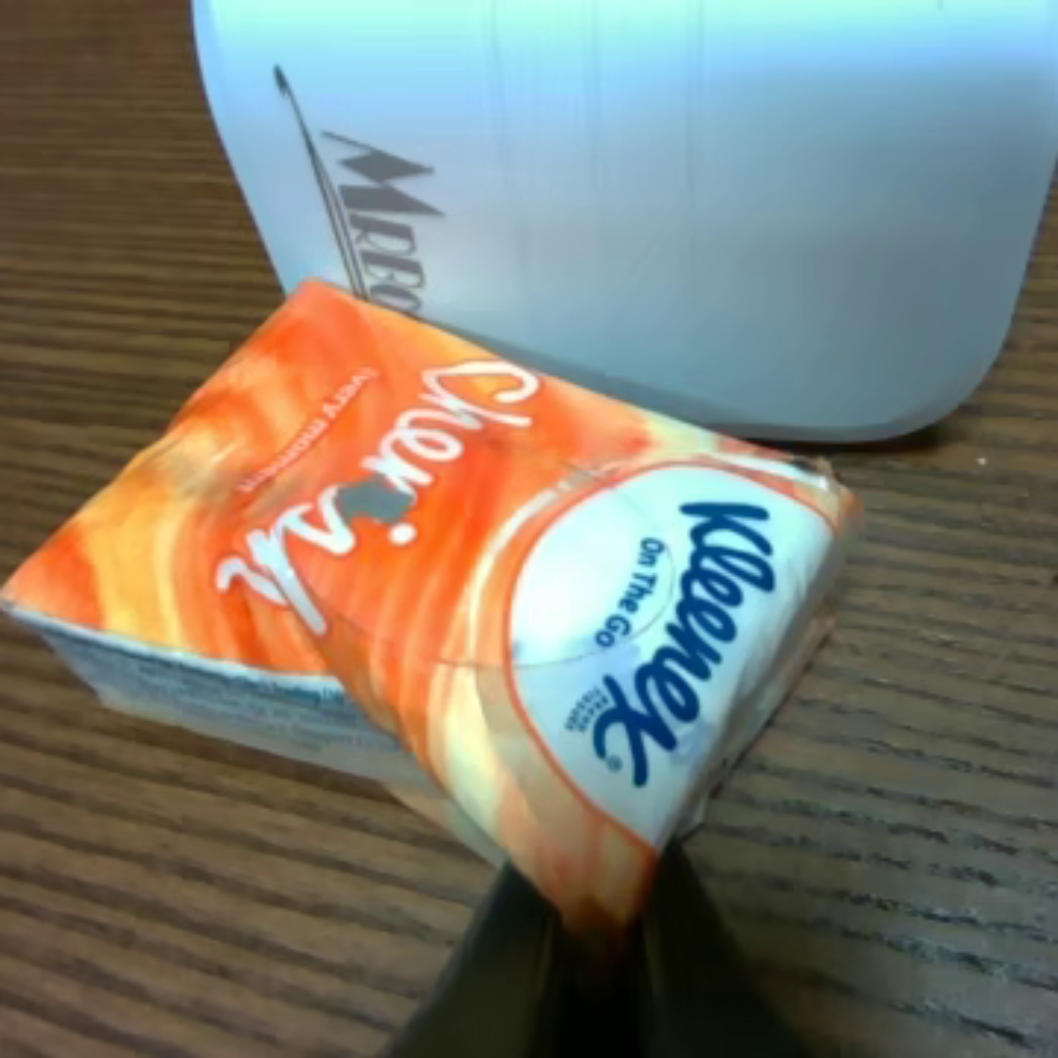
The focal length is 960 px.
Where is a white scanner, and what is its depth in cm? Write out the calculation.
Pixel: (700, 195)
Edge pixels: (257, 220), (1038, 220)
Span in pixels = 1038 - 257 = 781 px
True span ~ 8.8 cm
Depth = focal length * true span / span in pixels = 960 * 8.8 / 781 = 10.8 cm
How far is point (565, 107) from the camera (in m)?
0.094
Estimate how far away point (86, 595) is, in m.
0.092
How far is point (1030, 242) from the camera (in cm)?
10.1
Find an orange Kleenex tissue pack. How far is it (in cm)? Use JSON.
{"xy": [433, 574], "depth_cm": 8.4}
